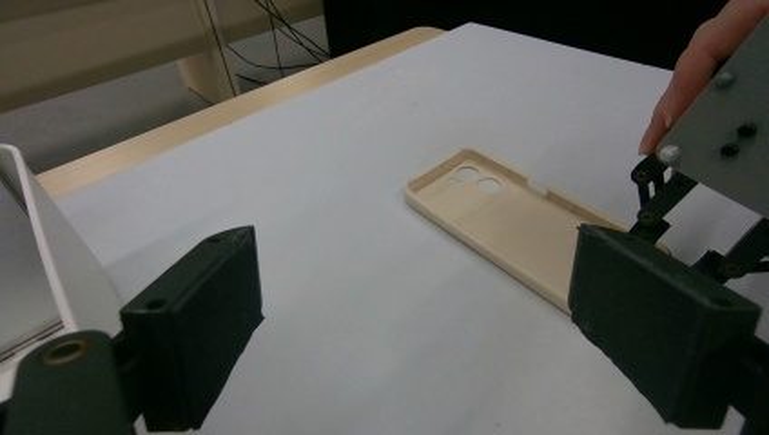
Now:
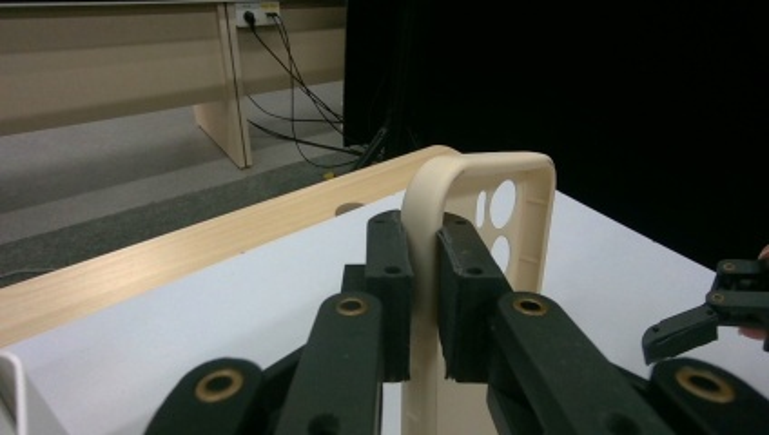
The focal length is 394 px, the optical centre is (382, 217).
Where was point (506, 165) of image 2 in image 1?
moved
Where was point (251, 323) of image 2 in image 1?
[243, 170]
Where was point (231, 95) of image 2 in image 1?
[212, 44]
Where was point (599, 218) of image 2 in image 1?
[585, 54]
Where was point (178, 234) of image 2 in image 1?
[168, 126]
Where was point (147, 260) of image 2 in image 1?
[142, 148]
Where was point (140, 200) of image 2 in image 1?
hidden
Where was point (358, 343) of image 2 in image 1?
on the gripper
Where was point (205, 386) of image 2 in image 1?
on the gripper
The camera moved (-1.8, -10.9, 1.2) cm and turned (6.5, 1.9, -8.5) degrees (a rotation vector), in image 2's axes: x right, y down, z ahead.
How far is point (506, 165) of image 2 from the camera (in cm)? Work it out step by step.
Same point in image 1: it moved, so can't triangulate
Estimated depth ≈ 14.2 cm
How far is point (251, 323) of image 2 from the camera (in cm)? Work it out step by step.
Same point in image 1: (243, 170)
Lens distortion: small
Corrected for the turn = (243, 170) rotated by (-6.5, -1.9, 8.5) degrees = (235, 193)
Disparity in y = 193 - 323 = -130 px
Pixels from centre = 193 - 217 = -24 px
Depth = (focal length × move down - pixels from centre × move ahead) / disparity = (394 × (-10.9) - (-24) × 1.2) / (-130) = (-4294.6 - (-28.8)) / (-130) = -4265.8 / (-130) = 32.8 cm
